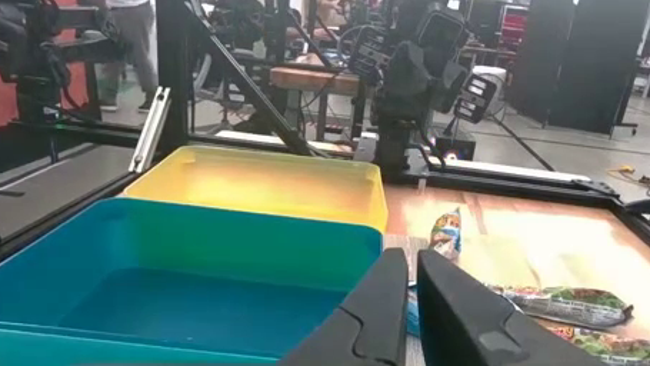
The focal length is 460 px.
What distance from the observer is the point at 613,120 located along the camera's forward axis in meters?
4.625

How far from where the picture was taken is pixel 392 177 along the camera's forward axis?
73.4 cm

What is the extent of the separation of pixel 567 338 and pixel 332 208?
0.318 m

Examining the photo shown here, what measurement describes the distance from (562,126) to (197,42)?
4.872m

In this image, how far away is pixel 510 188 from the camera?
0.723 m

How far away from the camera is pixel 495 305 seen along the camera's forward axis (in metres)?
0.075

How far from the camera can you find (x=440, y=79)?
59.1 cm

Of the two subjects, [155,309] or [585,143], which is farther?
[585,143]

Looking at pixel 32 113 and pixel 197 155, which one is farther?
pixel 32 113

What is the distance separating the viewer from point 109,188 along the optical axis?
0.630 metres

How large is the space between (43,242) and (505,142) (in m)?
4.278

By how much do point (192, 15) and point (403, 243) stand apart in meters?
0.469

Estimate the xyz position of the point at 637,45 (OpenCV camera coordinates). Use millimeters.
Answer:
(3123, -1380, 4359)

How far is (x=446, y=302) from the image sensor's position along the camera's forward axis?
7.9 centimetres

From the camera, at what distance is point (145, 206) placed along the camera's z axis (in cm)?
42.9

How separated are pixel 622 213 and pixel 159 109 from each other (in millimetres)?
731

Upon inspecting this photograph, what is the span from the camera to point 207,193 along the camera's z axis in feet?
1.987

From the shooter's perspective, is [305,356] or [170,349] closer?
[305,356]

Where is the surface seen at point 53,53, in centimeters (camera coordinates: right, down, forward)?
(-43.0, -20.5, 77.9)

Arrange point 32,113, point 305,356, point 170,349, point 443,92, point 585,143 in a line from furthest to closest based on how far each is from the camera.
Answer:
point 585,143, point 32,113, point 443,92, point 170,349, point 305,356

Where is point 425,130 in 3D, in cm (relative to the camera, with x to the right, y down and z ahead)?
(16.1, -8.3, 73.0)

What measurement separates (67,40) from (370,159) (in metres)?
0.532

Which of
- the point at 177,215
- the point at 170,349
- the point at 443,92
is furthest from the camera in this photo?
the point at 443,92
